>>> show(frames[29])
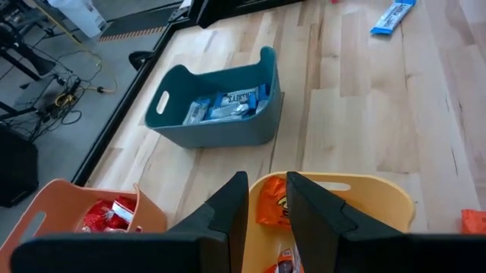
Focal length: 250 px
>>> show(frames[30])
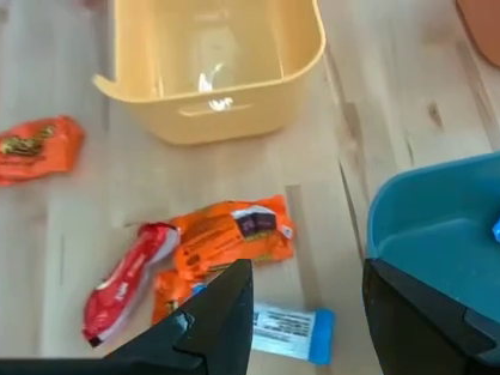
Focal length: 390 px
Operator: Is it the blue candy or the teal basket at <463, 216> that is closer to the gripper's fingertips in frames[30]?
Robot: The blue candy.
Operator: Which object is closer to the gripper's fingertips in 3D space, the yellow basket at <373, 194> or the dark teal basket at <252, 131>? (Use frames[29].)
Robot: The yellow basket.
